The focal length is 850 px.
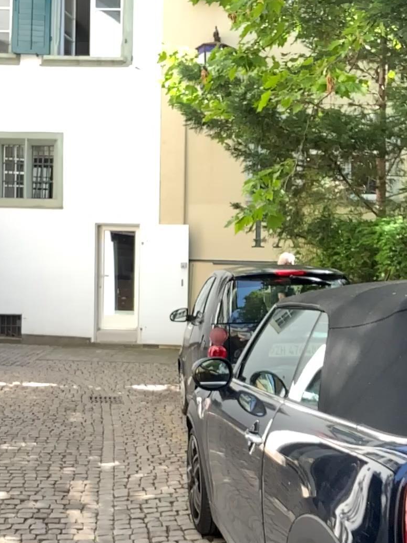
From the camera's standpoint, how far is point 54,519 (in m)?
4.93

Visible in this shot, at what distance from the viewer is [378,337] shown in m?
2.56

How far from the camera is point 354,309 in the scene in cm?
270

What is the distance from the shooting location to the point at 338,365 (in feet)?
8.59

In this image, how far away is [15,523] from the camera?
15.8ft

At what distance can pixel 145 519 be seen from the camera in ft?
16.3

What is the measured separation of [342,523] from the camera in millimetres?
2157
